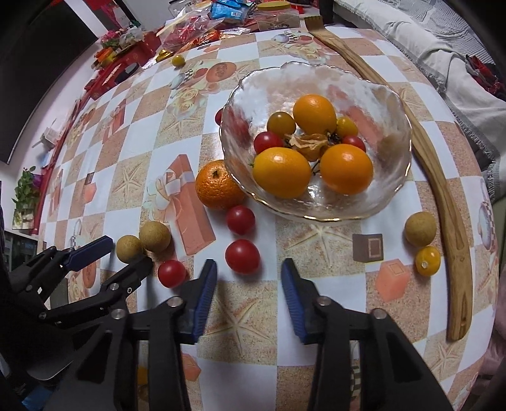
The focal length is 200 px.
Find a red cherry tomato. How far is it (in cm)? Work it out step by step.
Location: (241, 254)
Endpoints: (230, 244), (256, 270)
Apparent size = √((256 − 230)² + (270 − 244)²) = 37 px
Actual size ≈ 2.3 cm
Distance = focal length × actual size ÷ apparent size = 200 × 2.3 ÷ 37 = 12.4 cm
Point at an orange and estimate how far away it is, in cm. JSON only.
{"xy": [347, 170], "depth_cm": 10.1}
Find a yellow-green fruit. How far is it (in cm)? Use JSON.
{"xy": [153, 234], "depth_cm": 13.3}
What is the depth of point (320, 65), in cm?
10.9
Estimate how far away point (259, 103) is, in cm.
13.4
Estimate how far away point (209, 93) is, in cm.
19.2
